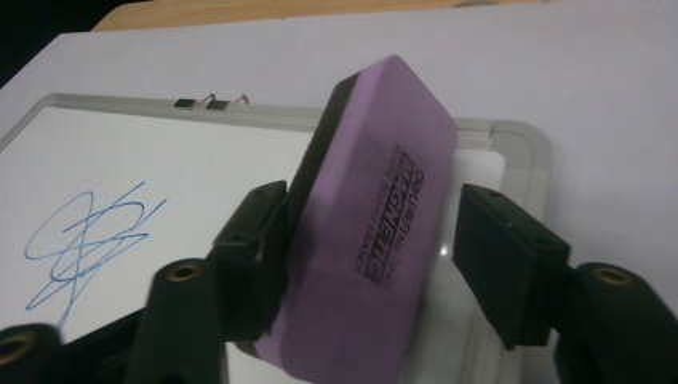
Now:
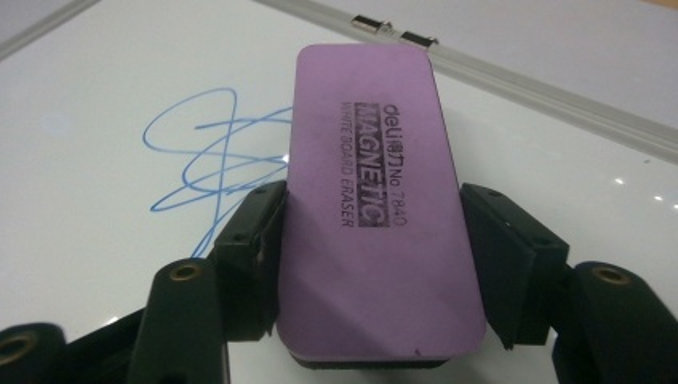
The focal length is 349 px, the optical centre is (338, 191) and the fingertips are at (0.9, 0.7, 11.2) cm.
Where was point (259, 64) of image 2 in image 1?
[111, 164]
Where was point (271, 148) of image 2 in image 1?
[114, 228]
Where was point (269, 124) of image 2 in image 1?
[115, 209]
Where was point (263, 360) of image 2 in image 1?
out of view
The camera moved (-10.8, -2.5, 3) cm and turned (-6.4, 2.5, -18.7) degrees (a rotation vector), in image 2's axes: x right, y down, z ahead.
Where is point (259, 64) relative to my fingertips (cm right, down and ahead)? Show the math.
Same point in image 1: (111, 164)
Lens distortion: small
With the camera's turn undone = (111, 164) rotated by (6.4, -2.5, 18.7) degrees = (111, 45)
Shift in x = 111 − 259 = -148 px
Pixels from centre = 111 − 338 = -227 px
Depth = (focal length × move right − pixels from centre × move ahead) / shift = (349 × (-10.8) − (-227) × 3) / (-148) = (-3769.2 − (-681)) / (-148) = -3088.2 / (-148) = 20.9 cm
Right of the camera = (x − centre x) × depth / focal length = (259 − 338) × 20.9 / 349 = -4.7 cm
Down from the camera = (y − centre y) × depth / focal length = (64 − 191) × 20.9 / 349 = -7.6 cm
From the fingertips = (right, down, depth) − fingertips = (-4.7, -7.6, 20.9) − (0.9, 0.7, 11.2) = (-5.6, -8.3, 9.7) cm
Between the fingers? no
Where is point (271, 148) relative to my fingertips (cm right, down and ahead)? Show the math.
Same point in image 1: (114, 228)
Lens distortion: small
With the camera's turn undone = (114, 228) rotated by (6.4, -2.5, 18.7) degrees = (97, 111)
Shift in x = 97 − 271 = -174 px
Pixels from centre = 97 − 338 = -241 px
Depth = (focal length × move right − pixels from centre × move ahead) / shift = (349 × (-10.8) − (-241) × 3) / (-174) = (-3769.2 − (-723)) / (-174) = -3046.2 / (-174) = 17.5 cm
Right of the camera = (x − centre x) × depth / focal length = (271 − 338) × 17.5 / 349 = -3.4 cm
Down from the camera = (y − centre y) × depth / focal length = (148 − 191) × 17.5 / 349 = -2.2 cm
From the fingertips = (right, down, depth) − fingertips = (-3.4, -2.2, 17.5) − (0.9, 0.7, 11.2) = (-4.3, -2.9, 6.3) cm
Between the fingers? no
